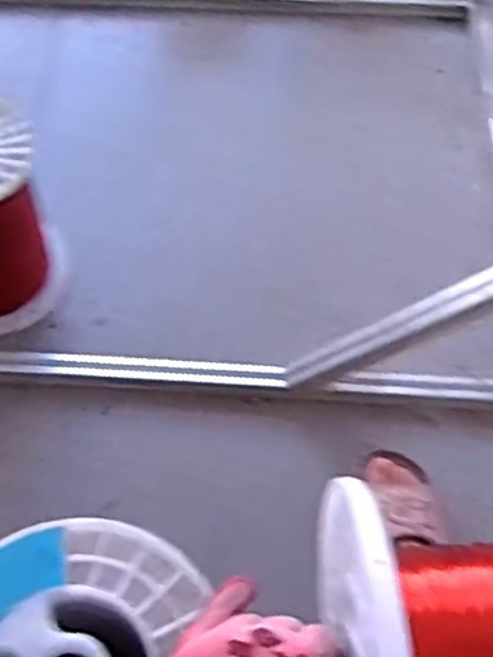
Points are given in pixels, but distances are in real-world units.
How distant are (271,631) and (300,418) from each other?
62.4 centimetres

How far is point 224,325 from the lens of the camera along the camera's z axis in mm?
1194

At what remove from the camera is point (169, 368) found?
107.7 cm

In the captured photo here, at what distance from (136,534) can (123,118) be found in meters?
1.089

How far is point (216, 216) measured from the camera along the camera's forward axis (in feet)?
3.967

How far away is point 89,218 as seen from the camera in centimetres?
112.0

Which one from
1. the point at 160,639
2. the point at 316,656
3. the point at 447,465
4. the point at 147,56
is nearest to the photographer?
the point at 316,656

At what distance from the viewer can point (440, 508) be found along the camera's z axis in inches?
36.48

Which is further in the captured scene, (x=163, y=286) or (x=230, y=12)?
(x=230, y=12)

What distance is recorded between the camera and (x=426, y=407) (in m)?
1.049

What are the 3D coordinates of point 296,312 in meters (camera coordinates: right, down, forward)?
(0.070, -0.023, 1.215)

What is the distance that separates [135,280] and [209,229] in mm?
134

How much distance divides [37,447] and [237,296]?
351mm

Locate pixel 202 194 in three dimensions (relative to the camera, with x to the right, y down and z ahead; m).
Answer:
(-0.062, -0.189, 1.209)

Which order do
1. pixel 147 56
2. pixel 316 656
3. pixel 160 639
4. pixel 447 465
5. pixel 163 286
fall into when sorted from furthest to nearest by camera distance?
pixel 147 56 > pixel 163 286 > pixel 447 465 > pixel 160 639 > pixel 316 656

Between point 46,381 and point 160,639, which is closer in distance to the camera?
point 160,639

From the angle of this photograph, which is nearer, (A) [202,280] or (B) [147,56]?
(A) [202,280]

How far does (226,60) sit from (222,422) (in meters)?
0.763

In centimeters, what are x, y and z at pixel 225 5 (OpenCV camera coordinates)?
(-3.8, -58.3, 153.9)

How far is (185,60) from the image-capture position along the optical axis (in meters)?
1.503

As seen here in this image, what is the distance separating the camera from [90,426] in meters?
1.032

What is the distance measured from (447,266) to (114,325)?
46.1 centimetres

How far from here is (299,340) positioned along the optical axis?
1.196 metres
